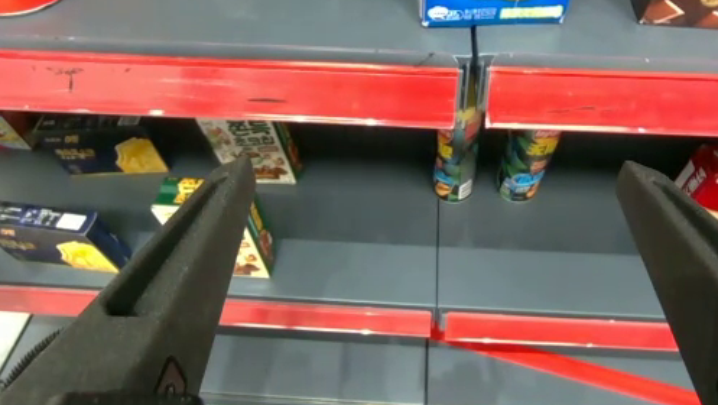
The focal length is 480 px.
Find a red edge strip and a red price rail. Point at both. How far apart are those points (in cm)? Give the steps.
Red edge strip: at (0, 80), depth ≈ 31.9 cm
Red price rail: at (236, 23), depth ≈ 32.7 cm
Gap in the image plane ≈ 16.3 cm
Depth gap = 32.7 − 31.9 = 0.8 cm
Straight-line distance = √(gap in the image plane² + depth gap²) = √(16.3² + 0.8²) = 16.3 cm
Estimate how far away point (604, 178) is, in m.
0.72
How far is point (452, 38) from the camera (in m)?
0.32
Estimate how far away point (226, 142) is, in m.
0.67
